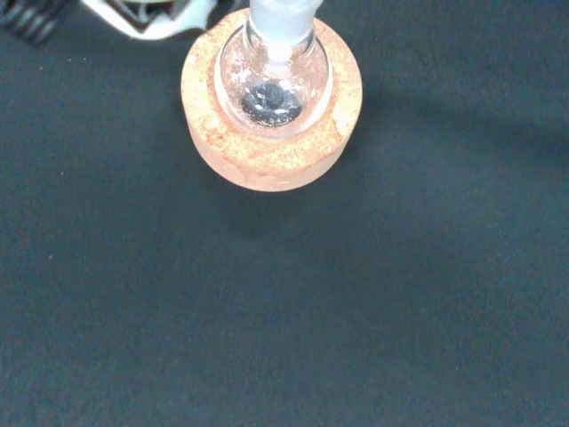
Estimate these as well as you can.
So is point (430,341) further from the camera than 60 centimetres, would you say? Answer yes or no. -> No.
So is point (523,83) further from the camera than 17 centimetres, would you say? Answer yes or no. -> Yes.
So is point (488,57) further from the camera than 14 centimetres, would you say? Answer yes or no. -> Yes.
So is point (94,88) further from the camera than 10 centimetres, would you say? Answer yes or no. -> Yes.
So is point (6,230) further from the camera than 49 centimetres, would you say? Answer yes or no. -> No.
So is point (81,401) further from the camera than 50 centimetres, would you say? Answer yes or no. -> No.
